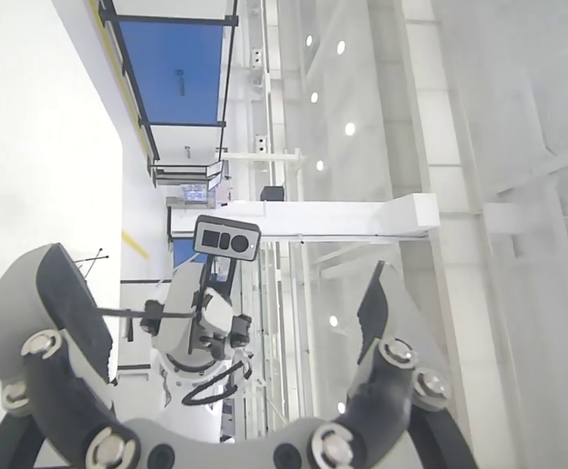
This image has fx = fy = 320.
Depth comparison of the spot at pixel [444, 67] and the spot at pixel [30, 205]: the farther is the spot at pixel [444, 67].
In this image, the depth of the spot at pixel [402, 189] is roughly 11.8 feet.
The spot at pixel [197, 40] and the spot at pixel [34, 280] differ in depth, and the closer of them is the spot at pixel [34, 280].
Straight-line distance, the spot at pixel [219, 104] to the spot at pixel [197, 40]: 2.7 feet.
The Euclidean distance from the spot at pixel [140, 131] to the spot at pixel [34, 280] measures 12.2 feet.
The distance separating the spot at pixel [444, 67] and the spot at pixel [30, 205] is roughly 12.7 feet.
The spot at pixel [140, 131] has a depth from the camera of 10.6 feet.
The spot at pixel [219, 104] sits 10.1 feet from the camera.
